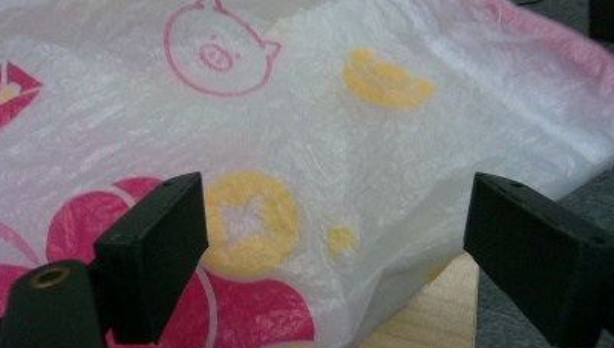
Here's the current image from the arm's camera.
[request] does point <574, 22> sit further than 2 m away from the lens
Answer yes or no.
[reply] No.
[request] From the camera, how far is point <303, 187> (m)? Just the number.
[reply] 0.140
[request] Next, the distance between point <316, 190> and point <153, 9>. (in m) Just the number.
[reply] 0.122
[request] Can you tell how far point <271, 175> is from the camera (m)? Just the number.
[reply] 0.142
[request] Can you estimate how far point <303, 187> is from point <60, 170> (m)? Just the number.
[reply] 0.104
[request] What depth does the camera see point <308, 23> at (m)? Just the number.
[reply] 0.182
